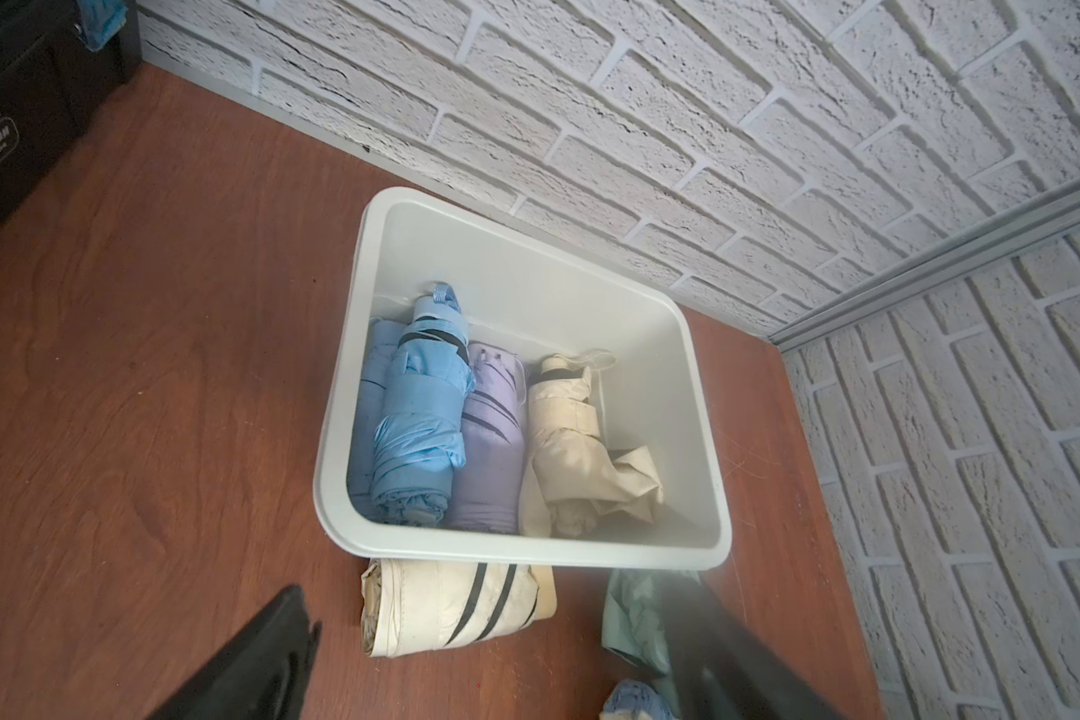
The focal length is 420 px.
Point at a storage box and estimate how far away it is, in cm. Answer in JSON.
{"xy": [546, 303], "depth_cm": 38.3}
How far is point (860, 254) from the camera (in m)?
0.643
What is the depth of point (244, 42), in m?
0.417
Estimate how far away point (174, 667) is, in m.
0.253
